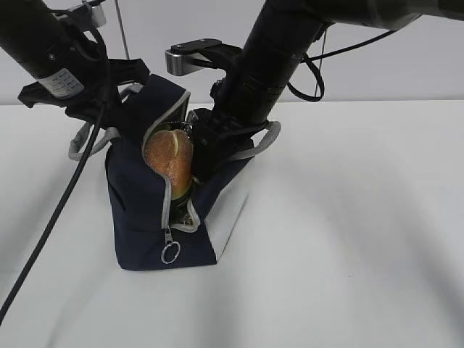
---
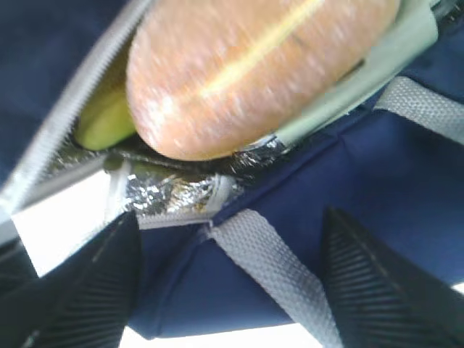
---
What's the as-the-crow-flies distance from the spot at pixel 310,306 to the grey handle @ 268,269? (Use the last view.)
The spot at pixel 310,306 and the grey handle @ 268,269 sit about 0.017 metres from each other.
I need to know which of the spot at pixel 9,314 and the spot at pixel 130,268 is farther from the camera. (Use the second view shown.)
Given the spot at pixel 9,314 and the spot at pixel 130,268, the farther one from the lens is the spot at pixel 130,268.
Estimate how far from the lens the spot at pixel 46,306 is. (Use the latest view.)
The z-distance from the camera to the spot at pixel 46,306 is 0.068 metres.
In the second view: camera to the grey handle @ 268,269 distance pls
The grey handle @ 268,269 sits 0.110 metres from the camera.
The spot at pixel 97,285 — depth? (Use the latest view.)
Along the camera's viewing axis, the spot at pixel 97,285 is 0.083 metres out.
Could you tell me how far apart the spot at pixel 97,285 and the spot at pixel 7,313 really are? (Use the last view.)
Taking depth into account, the spot at pixel 97,285 and the spot at pixel 7,313 are 0.020 metres apart.
